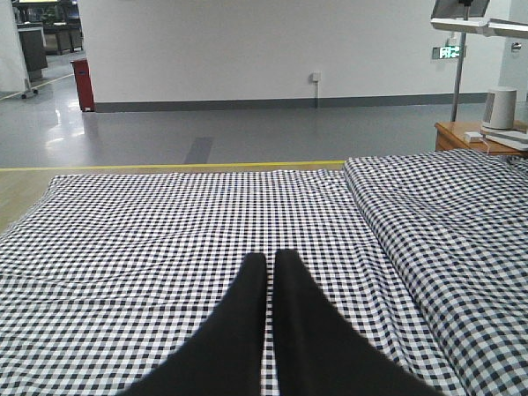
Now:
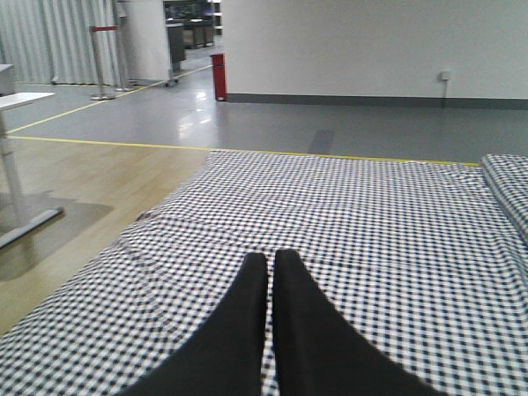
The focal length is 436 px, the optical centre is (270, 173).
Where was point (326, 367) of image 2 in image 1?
on the gripper
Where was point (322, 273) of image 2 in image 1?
[172, 324]
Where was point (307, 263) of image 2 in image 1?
[155, 312]
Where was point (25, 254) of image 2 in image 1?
out of view
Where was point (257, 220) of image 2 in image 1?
[101, 263]
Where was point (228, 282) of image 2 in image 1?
[50, 358]
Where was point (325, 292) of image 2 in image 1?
[173, 349]
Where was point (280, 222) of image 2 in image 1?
[129, 262]
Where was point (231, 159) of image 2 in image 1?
[79, 185]
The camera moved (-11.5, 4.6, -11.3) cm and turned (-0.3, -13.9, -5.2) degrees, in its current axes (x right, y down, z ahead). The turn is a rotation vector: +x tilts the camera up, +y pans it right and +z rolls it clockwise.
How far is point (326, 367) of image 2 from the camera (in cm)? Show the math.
In image 1: it moves with the camera, so can't triangulate
Depth by eye ~ 6.7 cm
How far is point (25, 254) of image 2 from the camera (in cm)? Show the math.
In image 1: out of view, so can't triangulate
Depth by eye ~ 202.8 cm
